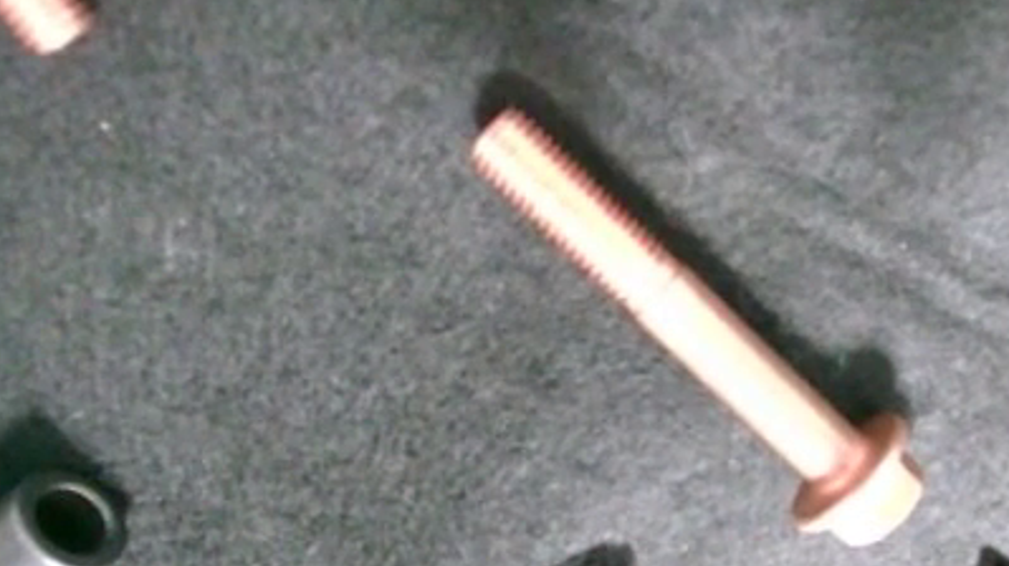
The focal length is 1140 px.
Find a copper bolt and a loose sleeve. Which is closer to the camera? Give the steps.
Copper bolt: at (701, 332), depth ≈ 15.8 cm
Loose sleeve: at (6, 564), depth ≈ 18.2 cm
Compare the depths: 15.8 < 18.2
Closer to the camera: copper bolt
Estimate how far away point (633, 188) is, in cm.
15.6
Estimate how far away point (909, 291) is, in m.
0.162
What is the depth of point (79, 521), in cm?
18.4
